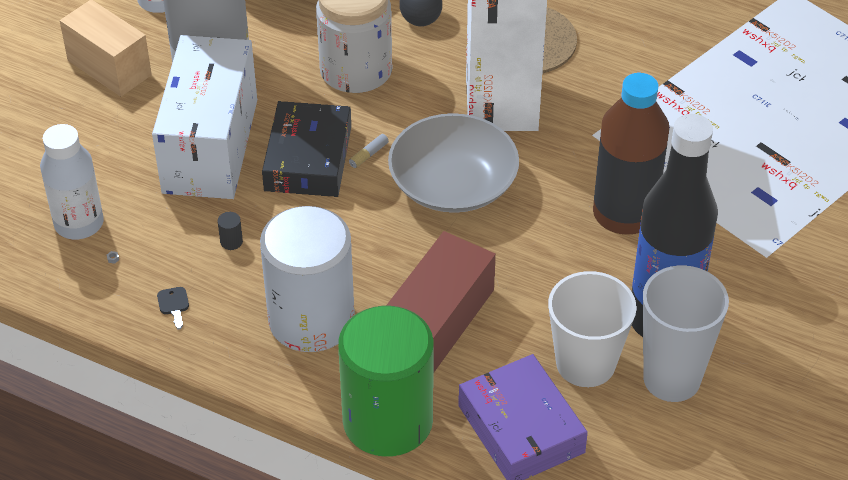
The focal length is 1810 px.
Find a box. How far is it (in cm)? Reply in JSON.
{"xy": [205, 117], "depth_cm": 160.8}
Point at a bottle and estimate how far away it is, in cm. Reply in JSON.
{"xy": [677, 210], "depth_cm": 142.6}
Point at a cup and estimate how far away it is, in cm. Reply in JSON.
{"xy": [592, 316], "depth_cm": 152.0}
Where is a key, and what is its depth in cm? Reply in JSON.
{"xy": [173, 303], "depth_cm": 156.5}
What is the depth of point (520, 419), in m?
1.451
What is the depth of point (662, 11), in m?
1.818
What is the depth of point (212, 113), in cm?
161.1
